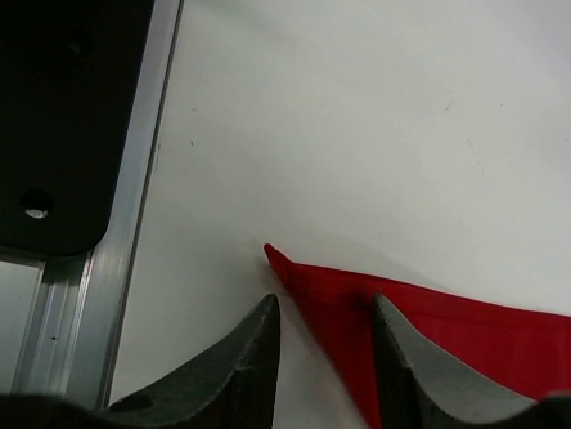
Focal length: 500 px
Which of point 71,104 and point 167,25 is the camera farther from?
Options: point 71,104 | point 167,25
point 167,25

Camera-to-point 371,286 range?
Options: 17.8 centimeters | 1.9 centimeters | 4.0 centimeters | 8.5 centimeters
17.8 centimeters

how far away is point 261,342 from point 95,76
Options: 30.3 centimeters | 15.0 centimeters | 7.4 centimeters | 3.7 centimeters
7.4 centimeters

What distance is point 95,76 from the camera at?
Options: 12.5 centimeters | 27.4 centimeters | 132.2 centimeters | 60.2 centimeters
12.5 centimeters

how far away is point 71,104 from point 167,25
Options: 4.7 centimeters | 2.2 centimeters | 10.0 centimeters | 1.0 centimeters
4.7 centimeters

What's the z-distance of point 157,336 from the camera?
Options: 49.3 centimeters | 13.2 centimeters | 25.6 centimeters | 6.9 centimeters
13.2 centimeters

How far does point 157,336 sit from point 371,286?
Options: 7.9 centimeters | 4.1 centimeters | 2.1 centimeters
7.9 centimeters

